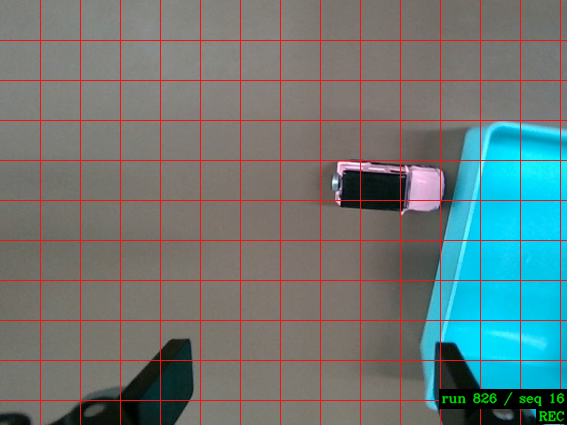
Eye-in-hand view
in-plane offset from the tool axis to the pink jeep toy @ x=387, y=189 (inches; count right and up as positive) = 2.4, 1.5
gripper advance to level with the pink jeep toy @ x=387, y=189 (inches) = 11.8
